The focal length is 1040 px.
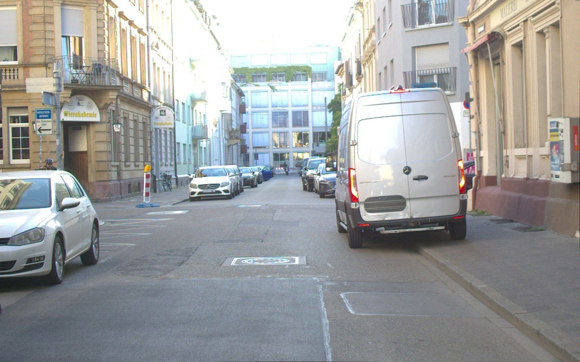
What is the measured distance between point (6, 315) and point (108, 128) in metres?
30.5

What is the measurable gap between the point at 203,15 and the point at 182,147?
17669 mm

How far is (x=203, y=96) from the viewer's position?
7547 centimetres

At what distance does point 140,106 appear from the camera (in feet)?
156

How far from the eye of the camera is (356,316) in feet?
32.8

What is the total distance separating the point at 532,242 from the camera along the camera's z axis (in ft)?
53.1

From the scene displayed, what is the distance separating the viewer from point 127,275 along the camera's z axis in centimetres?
1385

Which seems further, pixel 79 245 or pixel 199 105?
pixel 199 105

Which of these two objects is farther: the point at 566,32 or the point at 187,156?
the point at 187,156

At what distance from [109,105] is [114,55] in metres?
2.06

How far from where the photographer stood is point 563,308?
32.4 feet

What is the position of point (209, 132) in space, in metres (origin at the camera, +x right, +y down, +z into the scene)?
(-5.75, -3.27, 75.57)

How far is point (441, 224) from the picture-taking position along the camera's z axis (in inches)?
667

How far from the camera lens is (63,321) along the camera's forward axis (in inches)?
393

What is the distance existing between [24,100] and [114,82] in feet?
11.7

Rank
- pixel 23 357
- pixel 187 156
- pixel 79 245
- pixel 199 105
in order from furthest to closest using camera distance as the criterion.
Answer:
pixel 199 105 > pixel 187 156 > pixel 79 245 > pixel 23 357

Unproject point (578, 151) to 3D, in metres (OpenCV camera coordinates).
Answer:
(4.51, -0.40, 16.07)

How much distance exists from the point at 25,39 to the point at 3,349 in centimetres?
3224

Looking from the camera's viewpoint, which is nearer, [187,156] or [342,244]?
[342,244]

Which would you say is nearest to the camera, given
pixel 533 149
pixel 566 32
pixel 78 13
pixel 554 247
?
pixel 554 247

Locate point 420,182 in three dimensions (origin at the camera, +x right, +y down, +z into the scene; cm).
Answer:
(217, 8, 1691)

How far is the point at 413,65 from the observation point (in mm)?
40408

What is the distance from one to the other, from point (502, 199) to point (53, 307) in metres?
14.1
